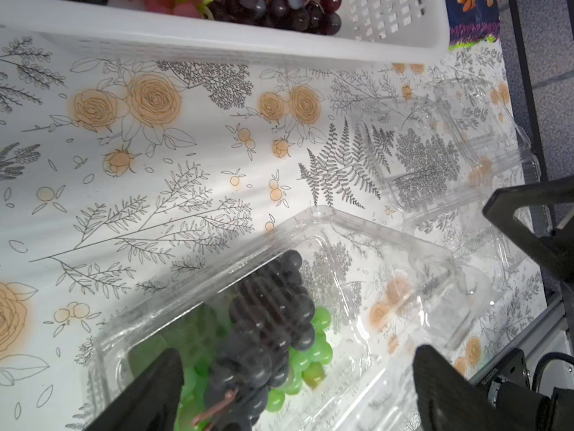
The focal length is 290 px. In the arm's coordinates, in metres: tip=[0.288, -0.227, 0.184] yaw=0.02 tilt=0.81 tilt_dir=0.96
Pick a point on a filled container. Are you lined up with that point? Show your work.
Filled container: pixel (113, 353)
Spot straight below the gripper: (185, 291)
Offset right in the picture ≈ -0.047 m
Offset up in the picture ≈ -0.037 m
Picture right, in the arm's axes = (cos(yaw), sin(yaw)) = (cos(0.02), sin(0.02)) = (1.000, 0.020)
Picture up, in the arm's axes = (-sin(yaw), cos(yaw)) = (-0.020, 1.000)
Move = offset right × picture right + offset up × picture up = -0.047 × (1.000, 0.020) + (-0.037) × (-0.020, 1.000) = (-0.046, -0.038) m
New position = tip + move = (0.288, -0.227) + (-0.046, -0.038) = (0.242, -0.265) m
Distance to move = √((-0.046)² + (-0.038)²) = 0.060 m
Lined up (within 0.02 m)? 0.060 ≥ 0.02, so no
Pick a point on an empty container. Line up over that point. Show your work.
Empty container: pixel (417, 151)
Spot straight below the gripper: (185, 291)
Offset right in the picture ≈ 0.297 m
Offset up in the picture ≈ 0.150 m
Picture right, in the arm's axes = (cos(yaw), sin(yaw)) = (cos(0.02), sin(0.02)) = (1.000, 0.020)
Picture up, in the arm's axes = (-sin(yaw), cos(yaw)) = (-0.020, 1.000)
Move = offset right × picture right + offset up × picture up = 0.297 × (1.000, 0.020) + 0.150 × (-0.020, 1.000) = (0.294, 0.156) m
New position = tip + move = (0.288, -0.227) + (0.294, 0.156) = (0.582, -0.071) m
Distance to move = √(0.294² + 0.156²) = 0.333 m
Lined up before moving (within 0.02 m)? 0.333 ≥ 0.02, so no
